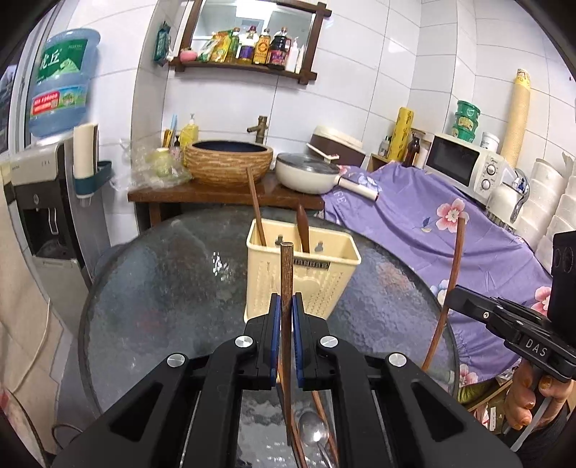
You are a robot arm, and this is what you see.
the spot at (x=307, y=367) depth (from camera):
3 inches.
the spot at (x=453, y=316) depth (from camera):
23 inches.
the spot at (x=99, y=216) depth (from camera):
26 inches.
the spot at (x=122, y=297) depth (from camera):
12 inches.
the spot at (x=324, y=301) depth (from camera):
12 inches.
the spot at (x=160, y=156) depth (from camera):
29 inches.
